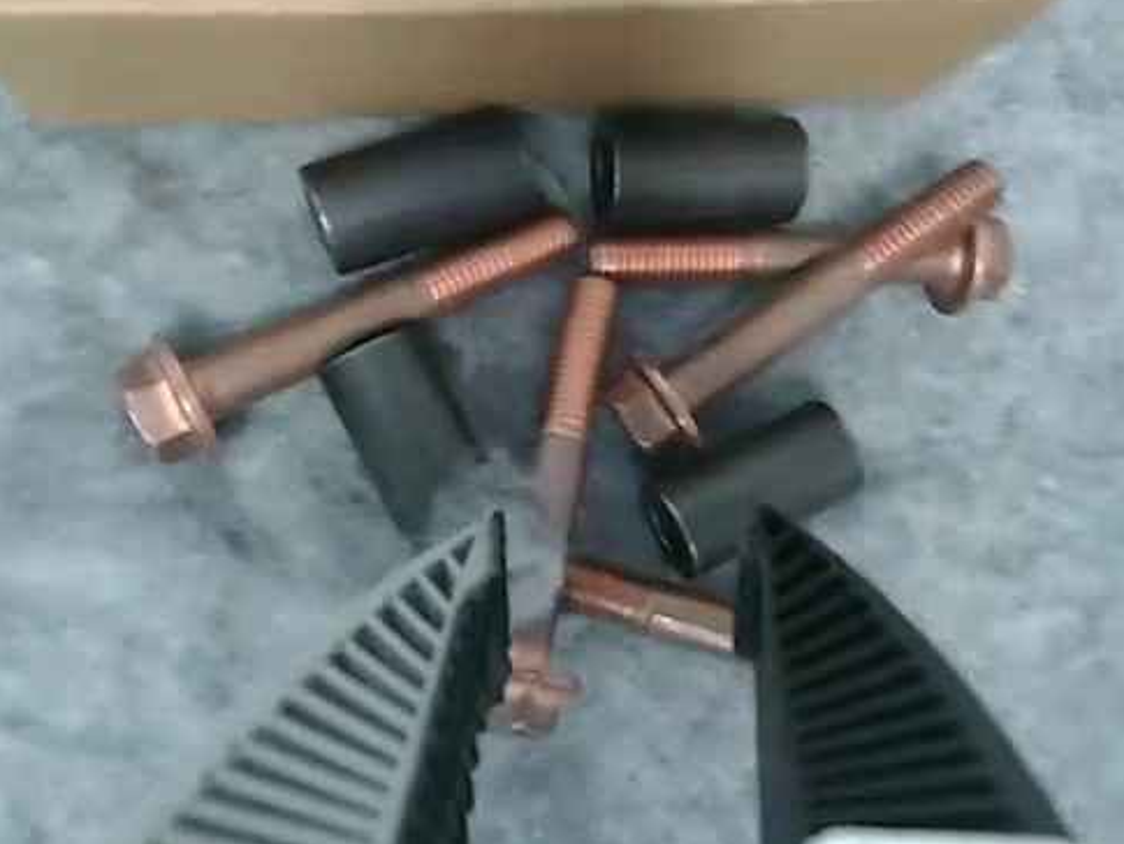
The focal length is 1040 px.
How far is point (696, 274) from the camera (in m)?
0.182
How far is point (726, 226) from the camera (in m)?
0.182
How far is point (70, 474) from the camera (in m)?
0.171
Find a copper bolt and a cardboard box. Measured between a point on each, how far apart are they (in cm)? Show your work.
Copper bolt: pixel (657, 404), depth ≈ 17.5 cm
Cardboard box: pixel (121, 10), depth ≈ 13.6 cm
Offset in the image plane ≈ 8.7 cm
Depth offset = 17.5 − 13.6 = 3.9 cm
Straight-line distance = √(offset in the image plane² + depth offset²) = √(8.7² + 3.9²) = 9.5 cm
